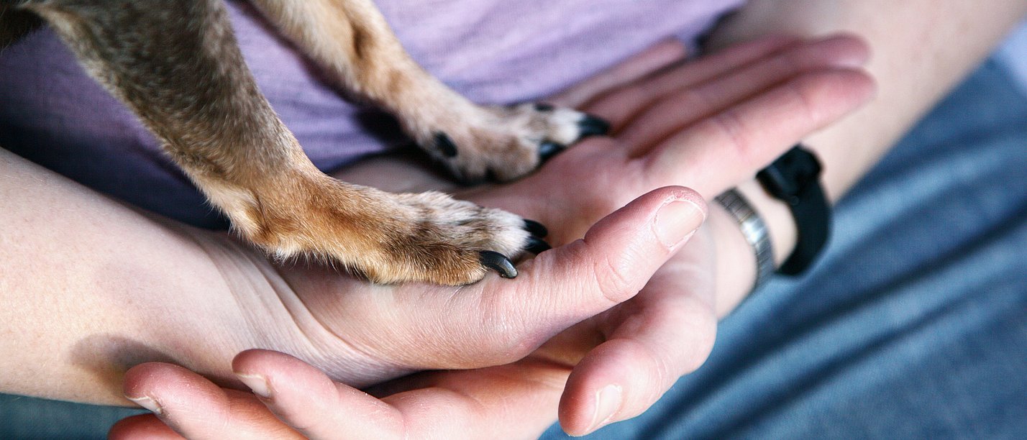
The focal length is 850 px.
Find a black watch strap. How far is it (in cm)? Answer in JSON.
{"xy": [801, 203], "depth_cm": 28.8}
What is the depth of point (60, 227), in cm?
19.1
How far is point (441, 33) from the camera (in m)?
0.28
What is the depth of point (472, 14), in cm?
27.9
